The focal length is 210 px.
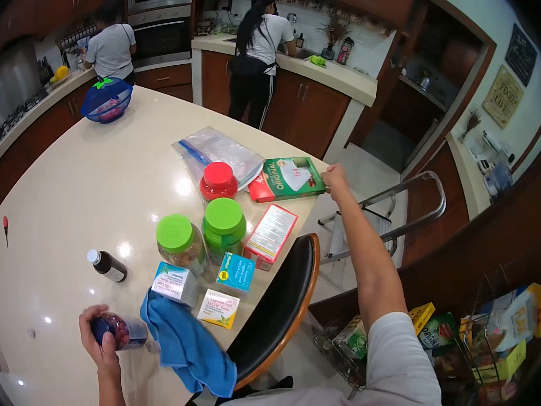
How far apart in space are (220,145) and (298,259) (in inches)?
15.74

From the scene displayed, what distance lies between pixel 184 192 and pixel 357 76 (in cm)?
199.0

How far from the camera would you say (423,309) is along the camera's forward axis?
0.409 metres

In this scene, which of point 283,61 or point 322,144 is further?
point 322,144

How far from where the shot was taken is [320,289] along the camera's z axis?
139.0 cm

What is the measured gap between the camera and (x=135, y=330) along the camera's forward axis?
10.23 inches

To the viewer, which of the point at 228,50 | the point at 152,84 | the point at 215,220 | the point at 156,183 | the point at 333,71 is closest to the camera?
the point at 215,220

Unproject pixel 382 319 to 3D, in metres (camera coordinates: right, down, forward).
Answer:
(0.155, 0.157, 0.221)

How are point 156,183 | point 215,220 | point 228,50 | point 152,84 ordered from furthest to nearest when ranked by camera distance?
1. point 152,84
2. point 228,50
3. point 156,183
4. point 215,220

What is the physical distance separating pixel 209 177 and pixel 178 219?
0.114m

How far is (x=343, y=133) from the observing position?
169.2 centimetres

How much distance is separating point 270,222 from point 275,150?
0.939 feet

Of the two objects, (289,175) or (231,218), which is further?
(289,175)

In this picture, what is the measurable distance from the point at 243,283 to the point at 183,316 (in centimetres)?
15.4

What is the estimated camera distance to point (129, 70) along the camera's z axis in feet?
3.871

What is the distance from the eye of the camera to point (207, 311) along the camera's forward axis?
0.259 metres

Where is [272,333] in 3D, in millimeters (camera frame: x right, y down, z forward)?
(7, 252, 348)

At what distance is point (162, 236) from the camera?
276 mm

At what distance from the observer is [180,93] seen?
1913 millimetres

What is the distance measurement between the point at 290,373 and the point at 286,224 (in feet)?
3.928

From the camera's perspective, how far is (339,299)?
2.750ft

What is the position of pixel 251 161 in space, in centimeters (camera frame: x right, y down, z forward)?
(-5.2, -11.3, 56.8)

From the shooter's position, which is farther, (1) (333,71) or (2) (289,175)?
(1) (333,71)
